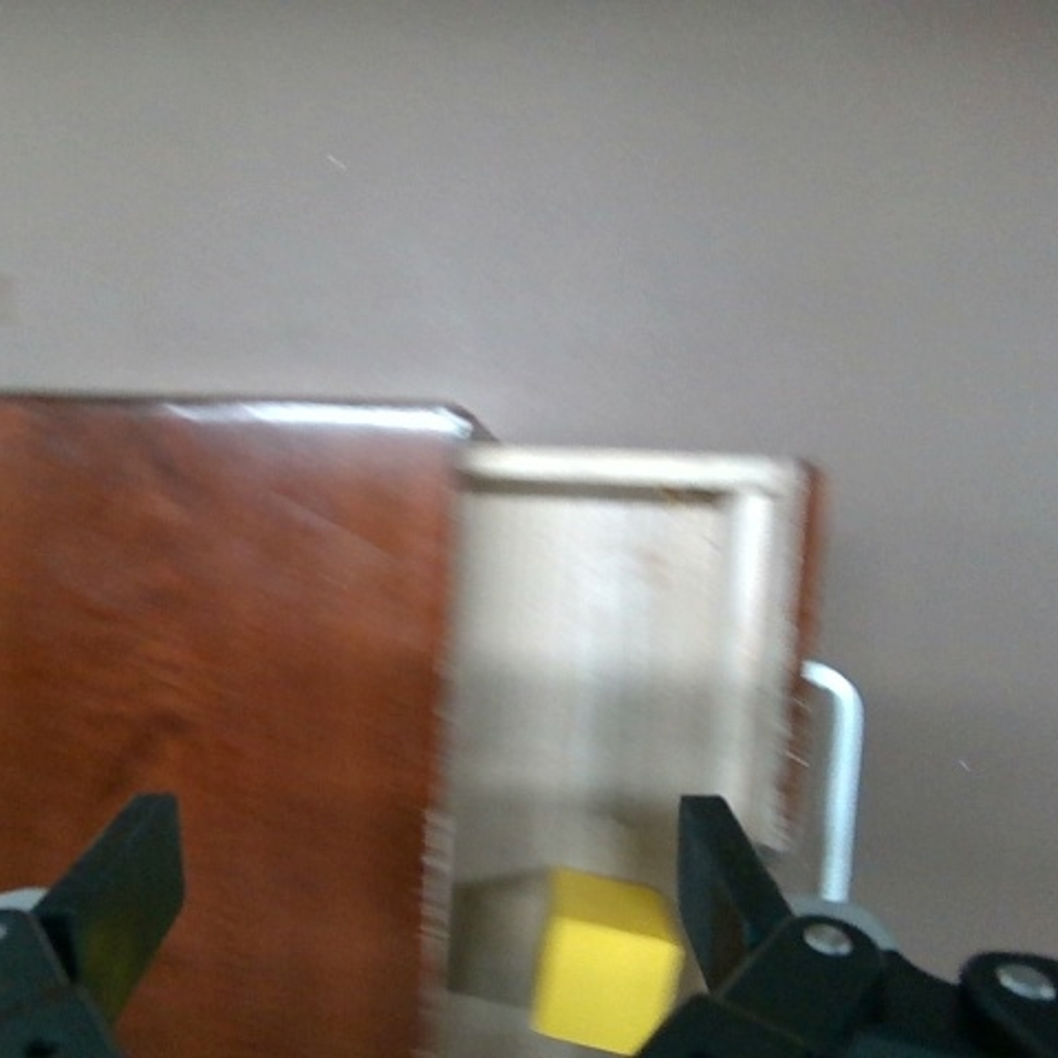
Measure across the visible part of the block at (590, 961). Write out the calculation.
Actual size ≈ 5.2 cm
Opposite edges: (540, 951), (678, 980)
Apparent size = √((678 − 540)² + (980 − 951)²) = 141 px
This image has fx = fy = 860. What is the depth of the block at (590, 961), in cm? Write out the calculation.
Distance = focal length × actual size / apparent size = 860 × 5.2 / 141 = 31.7 cm
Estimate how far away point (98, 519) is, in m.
0.307
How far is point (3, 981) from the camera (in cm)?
9.9
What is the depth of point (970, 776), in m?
0.467
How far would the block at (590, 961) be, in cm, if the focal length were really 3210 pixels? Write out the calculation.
Distance = focal length × actual size / apparent size = 3210 × 5.2 / 141 = 118.4 cm
